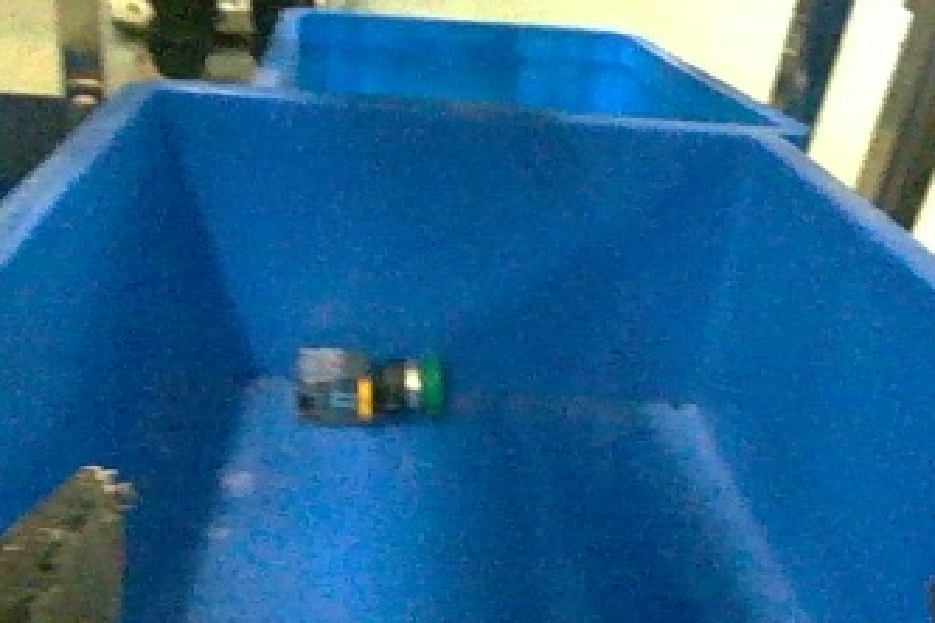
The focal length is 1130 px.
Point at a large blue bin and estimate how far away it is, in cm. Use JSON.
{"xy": [327, 51], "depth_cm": 101.3}
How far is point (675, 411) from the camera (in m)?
0.654
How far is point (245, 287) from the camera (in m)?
0.629
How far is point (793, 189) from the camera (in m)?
0.556
